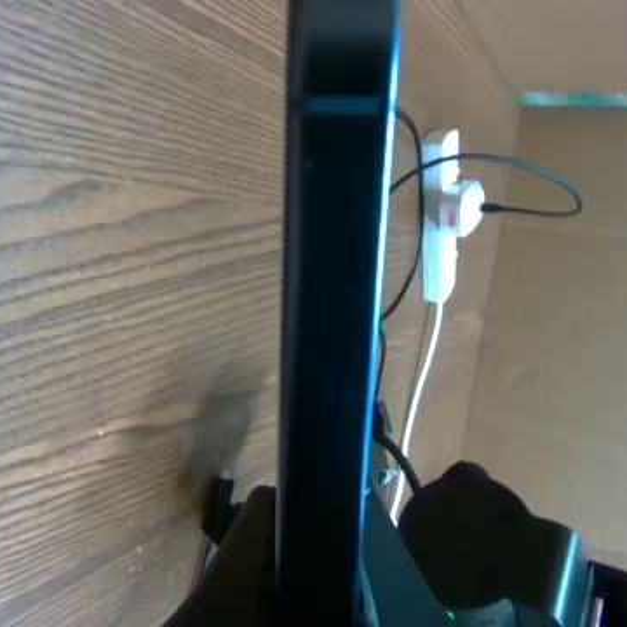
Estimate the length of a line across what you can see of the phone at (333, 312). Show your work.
Actual size ≈ 1.0 cm
Edges: (282, 311), (379, 314)
Size in the image = √((379 - 282)² + (314 - 311)²) = 97 px
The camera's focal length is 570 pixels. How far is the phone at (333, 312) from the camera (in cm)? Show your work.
Distance = focal length × actual size / size in the image = 570 × 1.0 / 97 = 5.9 cm
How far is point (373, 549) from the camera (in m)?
0.073
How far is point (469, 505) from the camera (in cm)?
24.2
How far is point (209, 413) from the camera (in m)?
0.360
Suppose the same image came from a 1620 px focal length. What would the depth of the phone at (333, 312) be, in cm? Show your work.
Distance = focal length × actual size / size in the image = 1620 × 1.0 / 97 = 16.7 cm
